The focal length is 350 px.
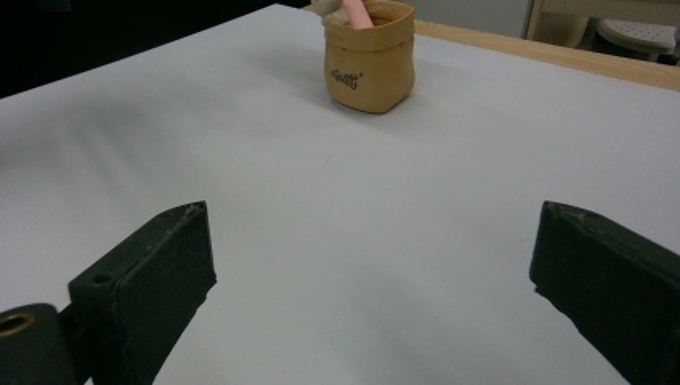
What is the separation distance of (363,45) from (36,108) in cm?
42.6

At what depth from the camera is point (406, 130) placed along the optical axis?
29.2 cm

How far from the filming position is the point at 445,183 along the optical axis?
0.24 metres

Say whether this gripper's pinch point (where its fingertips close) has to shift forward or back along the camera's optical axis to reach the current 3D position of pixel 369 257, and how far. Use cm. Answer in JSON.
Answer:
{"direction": "forward", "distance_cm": 9.0}

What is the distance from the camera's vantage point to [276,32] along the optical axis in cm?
52.6

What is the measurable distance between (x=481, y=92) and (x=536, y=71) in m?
0.07

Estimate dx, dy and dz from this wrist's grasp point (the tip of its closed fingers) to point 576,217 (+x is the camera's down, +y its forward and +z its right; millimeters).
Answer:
(-1, -35, 44)

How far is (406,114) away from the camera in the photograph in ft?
1.02

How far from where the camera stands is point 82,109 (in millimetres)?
408

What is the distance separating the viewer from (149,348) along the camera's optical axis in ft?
0.21

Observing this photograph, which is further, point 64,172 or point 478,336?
point 64,172

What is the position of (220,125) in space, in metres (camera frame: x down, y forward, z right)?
(-0.065, 0.340, -0.116)

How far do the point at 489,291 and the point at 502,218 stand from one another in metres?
0.05

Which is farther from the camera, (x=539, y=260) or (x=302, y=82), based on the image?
(x=302, y=82)

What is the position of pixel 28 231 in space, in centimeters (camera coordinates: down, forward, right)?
(3.0, 25.9, -23.3)

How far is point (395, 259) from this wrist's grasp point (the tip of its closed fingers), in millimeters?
95

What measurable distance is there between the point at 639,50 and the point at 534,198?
1.81 metres

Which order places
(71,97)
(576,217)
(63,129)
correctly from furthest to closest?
(71,97), (63,129), (576,217)

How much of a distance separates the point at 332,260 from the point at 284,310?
3.9 centimetres

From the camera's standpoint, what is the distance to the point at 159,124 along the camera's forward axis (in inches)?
14.08

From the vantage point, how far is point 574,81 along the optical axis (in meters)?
0.32

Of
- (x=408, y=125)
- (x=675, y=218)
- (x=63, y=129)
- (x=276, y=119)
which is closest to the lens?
(x=675, y=218)

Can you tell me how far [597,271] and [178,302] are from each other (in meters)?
0.09

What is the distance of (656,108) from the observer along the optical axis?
0.888 ft

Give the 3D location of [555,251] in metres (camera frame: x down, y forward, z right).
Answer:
(0.014, 0.080, 0.050)

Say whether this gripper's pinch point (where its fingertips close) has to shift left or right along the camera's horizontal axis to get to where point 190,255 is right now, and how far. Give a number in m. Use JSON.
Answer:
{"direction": "left", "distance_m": 0.042}

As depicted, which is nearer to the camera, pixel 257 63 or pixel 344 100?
pixel 344 100
